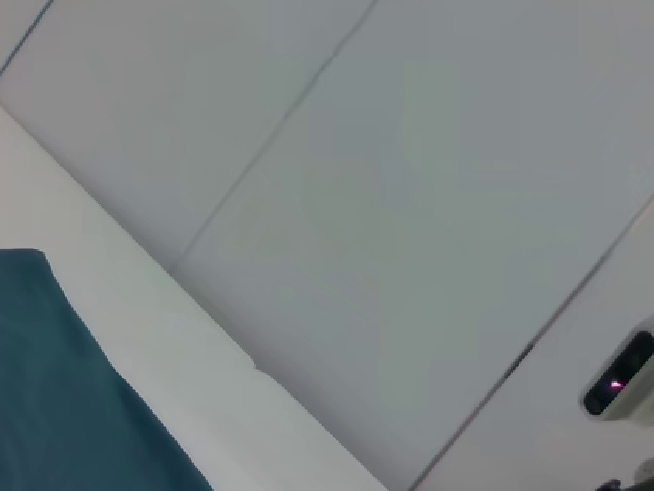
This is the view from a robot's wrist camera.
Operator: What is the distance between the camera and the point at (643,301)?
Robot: Around 0.914 m.
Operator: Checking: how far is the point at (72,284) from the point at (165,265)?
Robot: Around 0.295 m.
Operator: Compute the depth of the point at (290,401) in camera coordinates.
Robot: Around 0.988 m.
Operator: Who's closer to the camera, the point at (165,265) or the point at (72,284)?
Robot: The point at (72,284).
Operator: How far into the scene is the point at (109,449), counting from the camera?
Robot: Around 0.574 m.
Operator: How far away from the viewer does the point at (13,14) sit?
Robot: Around 1.187 m.
